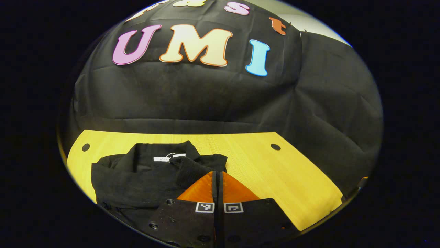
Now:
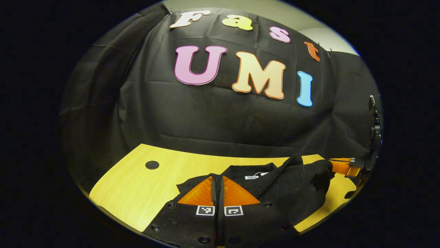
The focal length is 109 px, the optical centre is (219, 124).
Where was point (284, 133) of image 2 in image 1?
[230, 106]
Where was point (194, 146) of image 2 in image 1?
[131, 126]
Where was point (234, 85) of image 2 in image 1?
[162, 56]
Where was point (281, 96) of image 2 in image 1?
[223, 63]
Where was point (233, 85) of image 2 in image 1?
[161, 56]
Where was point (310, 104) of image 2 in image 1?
[264, 73]
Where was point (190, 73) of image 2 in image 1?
[124, 54]
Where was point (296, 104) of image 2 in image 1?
[244, 72]
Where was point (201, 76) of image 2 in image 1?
[133, 54]
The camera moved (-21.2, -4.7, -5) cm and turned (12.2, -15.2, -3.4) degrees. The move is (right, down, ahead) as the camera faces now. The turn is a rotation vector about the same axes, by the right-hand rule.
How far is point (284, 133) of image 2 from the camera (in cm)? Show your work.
In image 1: (230, 106)
Lens distortion: too large to triangulate
Estimated depth ≈ 64.7 cm
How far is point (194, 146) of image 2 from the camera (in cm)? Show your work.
In image 1: (131, 126)
Lens distortion: too large to triangulate
Estimated depth ≈ 62.2 cm
